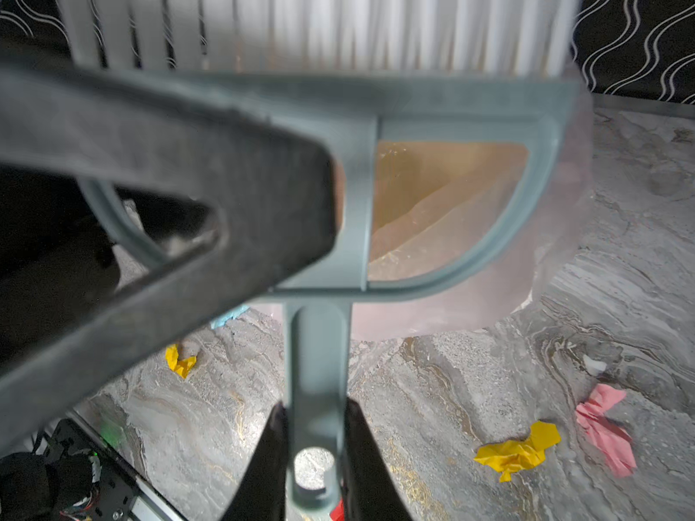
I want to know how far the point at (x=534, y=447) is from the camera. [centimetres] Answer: about 34.0 centimeters
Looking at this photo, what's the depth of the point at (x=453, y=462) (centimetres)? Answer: about 36.1 centimeters
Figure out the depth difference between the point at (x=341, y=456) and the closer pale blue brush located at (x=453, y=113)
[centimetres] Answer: about 3.1 centimeters
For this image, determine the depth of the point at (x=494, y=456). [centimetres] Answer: about 34.6 centimeters
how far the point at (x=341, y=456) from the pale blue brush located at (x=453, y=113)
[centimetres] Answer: about 9.7 centimeters
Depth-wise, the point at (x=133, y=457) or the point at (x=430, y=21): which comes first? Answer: the point at (x=430, y=21)
